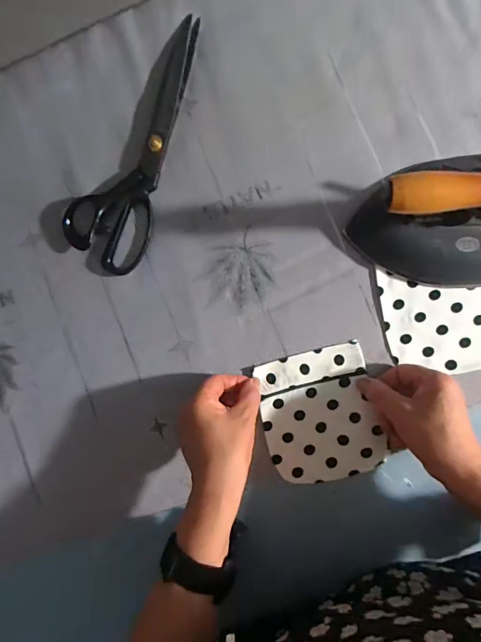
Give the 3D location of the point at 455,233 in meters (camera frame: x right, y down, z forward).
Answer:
(0.208, -0.084, 0.368)

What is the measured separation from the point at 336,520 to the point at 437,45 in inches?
20.47

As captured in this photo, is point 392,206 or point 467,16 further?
point 467,16

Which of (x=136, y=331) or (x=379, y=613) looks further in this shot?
(x=136, y=331)

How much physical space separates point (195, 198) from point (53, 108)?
0.212 m

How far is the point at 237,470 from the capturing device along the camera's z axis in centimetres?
33.8

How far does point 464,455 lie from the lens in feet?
1.034

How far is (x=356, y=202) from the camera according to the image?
413mm

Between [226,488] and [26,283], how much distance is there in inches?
13.05

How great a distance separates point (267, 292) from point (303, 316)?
0.156ft

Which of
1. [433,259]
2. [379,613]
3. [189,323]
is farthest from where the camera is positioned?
[189,323]

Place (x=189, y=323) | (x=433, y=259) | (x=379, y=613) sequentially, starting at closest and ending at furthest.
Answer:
1. (x=379, y=613)
2. (x=433, y=259)
3. (x=189, y=323)

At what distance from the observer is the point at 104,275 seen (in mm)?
442

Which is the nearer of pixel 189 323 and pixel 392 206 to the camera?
pixel 392 206

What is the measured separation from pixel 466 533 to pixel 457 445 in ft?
0.415

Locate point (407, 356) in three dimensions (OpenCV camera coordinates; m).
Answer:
(0.178, 0.037, 0.406)

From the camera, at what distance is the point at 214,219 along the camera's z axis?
430 millimetres

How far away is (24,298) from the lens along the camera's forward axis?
17.82 inches

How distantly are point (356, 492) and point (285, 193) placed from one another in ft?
1.087

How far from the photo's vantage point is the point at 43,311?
452 mm

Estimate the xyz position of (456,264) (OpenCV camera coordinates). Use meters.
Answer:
(0.214, -0.056, 0.377)

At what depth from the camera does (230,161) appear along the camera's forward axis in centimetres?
43.1

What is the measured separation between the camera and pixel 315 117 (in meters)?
0.421
